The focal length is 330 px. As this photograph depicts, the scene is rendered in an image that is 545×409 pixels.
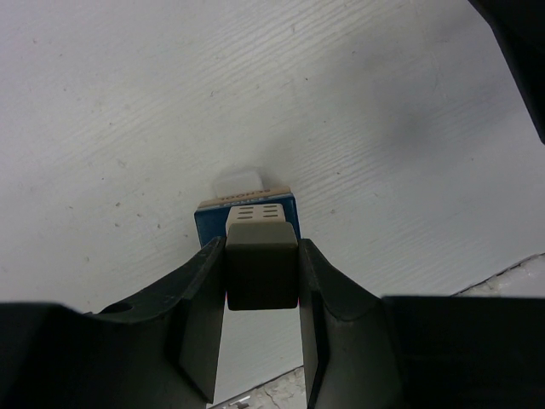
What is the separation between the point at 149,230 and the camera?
0.770ft

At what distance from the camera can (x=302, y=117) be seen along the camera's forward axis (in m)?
0.218

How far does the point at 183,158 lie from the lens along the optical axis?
0.730 feet

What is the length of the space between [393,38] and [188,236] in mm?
191

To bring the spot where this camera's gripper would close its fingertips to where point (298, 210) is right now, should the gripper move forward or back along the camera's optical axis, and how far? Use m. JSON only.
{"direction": "forward", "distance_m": 0.086}

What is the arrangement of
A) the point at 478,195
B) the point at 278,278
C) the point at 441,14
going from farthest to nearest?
1. the point at 478,195
2. the point at 441,14
3. the point at 278,278

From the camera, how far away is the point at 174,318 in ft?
0.251

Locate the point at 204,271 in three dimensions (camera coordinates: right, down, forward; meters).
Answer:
(-0.023, 0.020, 0.105)

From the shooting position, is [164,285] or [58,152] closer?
[164,285]

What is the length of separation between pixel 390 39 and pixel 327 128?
6.8cm

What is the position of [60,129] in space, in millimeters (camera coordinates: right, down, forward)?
(-147, -52, 221)

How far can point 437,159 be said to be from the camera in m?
0.228

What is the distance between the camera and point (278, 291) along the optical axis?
0.440ft

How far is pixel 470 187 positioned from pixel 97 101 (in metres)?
0.263

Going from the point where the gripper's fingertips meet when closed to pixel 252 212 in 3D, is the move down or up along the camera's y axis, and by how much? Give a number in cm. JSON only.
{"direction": "up", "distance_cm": 2.2}

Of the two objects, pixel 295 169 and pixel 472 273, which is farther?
pixel 472 273

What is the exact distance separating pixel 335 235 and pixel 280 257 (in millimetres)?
118

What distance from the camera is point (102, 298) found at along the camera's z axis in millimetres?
249

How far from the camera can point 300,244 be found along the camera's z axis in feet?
0.437

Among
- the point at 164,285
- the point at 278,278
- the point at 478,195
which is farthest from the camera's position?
the point at 478,195

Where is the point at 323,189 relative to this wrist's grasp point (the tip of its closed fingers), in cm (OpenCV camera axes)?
(4.0, -3.7, 8.3)

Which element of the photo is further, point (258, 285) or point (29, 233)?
point (29, 233)

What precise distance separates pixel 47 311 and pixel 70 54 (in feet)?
0.744

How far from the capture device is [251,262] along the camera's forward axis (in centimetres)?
13.1

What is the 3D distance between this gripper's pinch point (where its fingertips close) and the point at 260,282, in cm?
1.7

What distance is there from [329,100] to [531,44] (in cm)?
11.6

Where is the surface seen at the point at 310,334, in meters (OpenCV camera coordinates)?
(0.008, 0.033, 0.085)
